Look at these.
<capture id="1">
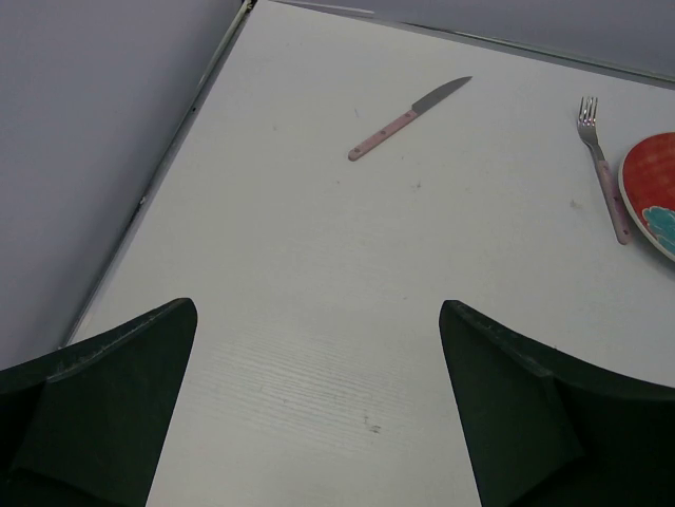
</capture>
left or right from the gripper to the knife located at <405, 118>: right
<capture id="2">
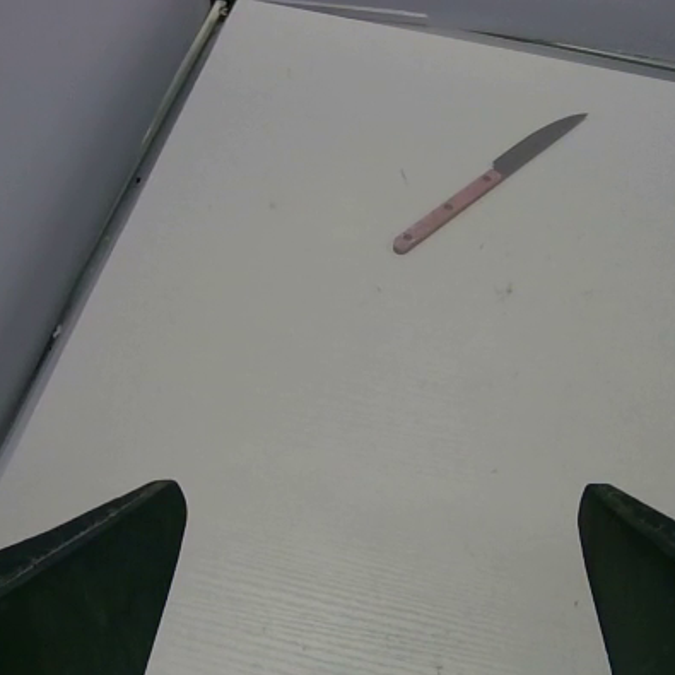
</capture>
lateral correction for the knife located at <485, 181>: 67 mm right
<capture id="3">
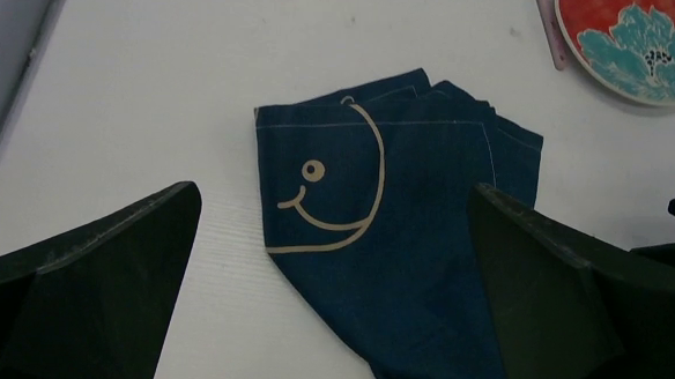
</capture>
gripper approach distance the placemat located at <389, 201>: 139 mm
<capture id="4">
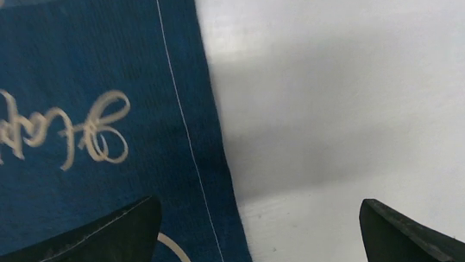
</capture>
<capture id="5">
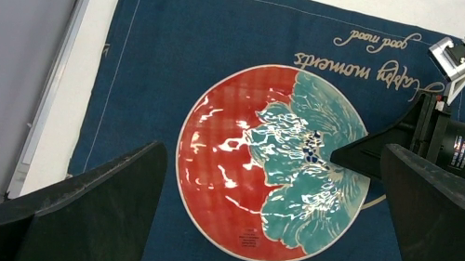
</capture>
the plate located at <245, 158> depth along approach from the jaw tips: 135 mm
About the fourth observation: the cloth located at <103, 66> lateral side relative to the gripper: left
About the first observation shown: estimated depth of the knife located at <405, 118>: 529 mm
